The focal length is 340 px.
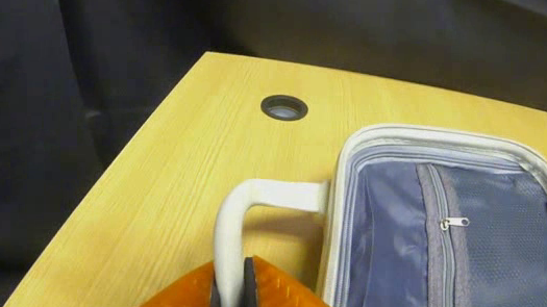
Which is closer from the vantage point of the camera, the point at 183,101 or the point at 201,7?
the point at 183,101

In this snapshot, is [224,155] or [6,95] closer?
[224,155]

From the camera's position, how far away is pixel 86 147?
0.50 m

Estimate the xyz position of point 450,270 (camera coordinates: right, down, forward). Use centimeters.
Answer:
(10.5, 7.9, 16.3)

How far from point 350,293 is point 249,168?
140 mm

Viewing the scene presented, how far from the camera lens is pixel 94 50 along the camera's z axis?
1.454ft

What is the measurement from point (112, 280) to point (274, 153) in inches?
6.81

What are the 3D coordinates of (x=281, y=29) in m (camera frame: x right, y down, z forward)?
(0.014, -0.191, 0.421)

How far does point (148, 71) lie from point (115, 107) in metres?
0.10

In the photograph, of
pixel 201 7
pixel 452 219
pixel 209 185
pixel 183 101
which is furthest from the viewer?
pixel 201 7

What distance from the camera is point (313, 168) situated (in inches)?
10.72

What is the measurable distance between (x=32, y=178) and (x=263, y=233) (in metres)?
0.45

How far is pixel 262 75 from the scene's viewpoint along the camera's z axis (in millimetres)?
410

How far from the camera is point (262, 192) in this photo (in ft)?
0.57

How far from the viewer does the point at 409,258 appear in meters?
0.17

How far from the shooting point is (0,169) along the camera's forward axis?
379 millimetres

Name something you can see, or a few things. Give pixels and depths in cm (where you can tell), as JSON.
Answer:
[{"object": "table", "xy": [160, 203], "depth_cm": 21.0}, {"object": "zipped mesh pocket", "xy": [442, 247]}]

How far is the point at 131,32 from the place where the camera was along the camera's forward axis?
1.426 ft
